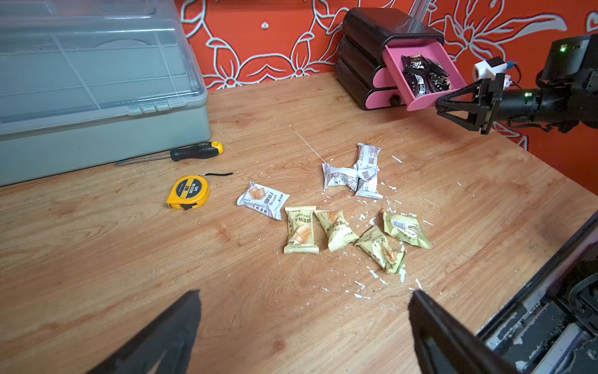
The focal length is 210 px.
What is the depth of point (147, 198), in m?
0.36
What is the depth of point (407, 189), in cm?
43.2
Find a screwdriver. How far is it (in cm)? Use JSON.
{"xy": [204, 150], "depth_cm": 41.9}
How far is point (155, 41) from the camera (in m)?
0.31
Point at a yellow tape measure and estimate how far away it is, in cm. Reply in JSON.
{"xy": [190, 192], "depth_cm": 35.7}
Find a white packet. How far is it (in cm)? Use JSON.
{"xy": [262, 199], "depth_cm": 36.6}
